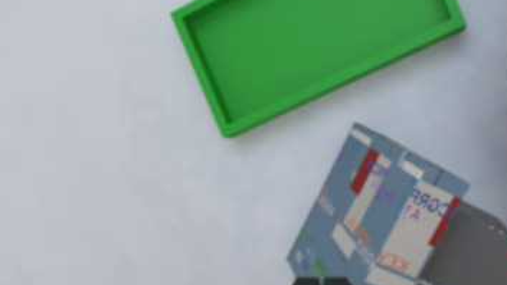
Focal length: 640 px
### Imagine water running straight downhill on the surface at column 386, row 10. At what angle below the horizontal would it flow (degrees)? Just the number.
0

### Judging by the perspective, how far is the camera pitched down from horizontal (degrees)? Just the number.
74

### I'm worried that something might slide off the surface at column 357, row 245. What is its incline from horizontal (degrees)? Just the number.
65

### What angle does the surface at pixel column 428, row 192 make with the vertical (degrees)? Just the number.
65

